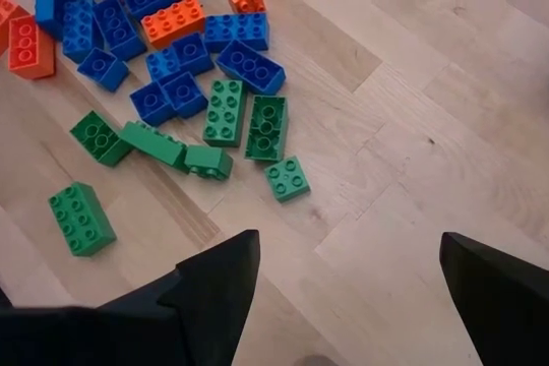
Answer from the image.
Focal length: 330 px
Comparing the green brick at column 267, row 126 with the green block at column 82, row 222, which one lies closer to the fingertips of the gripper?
green brick
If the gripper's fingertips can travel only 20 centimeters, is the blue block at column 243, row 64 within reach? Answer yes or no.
no
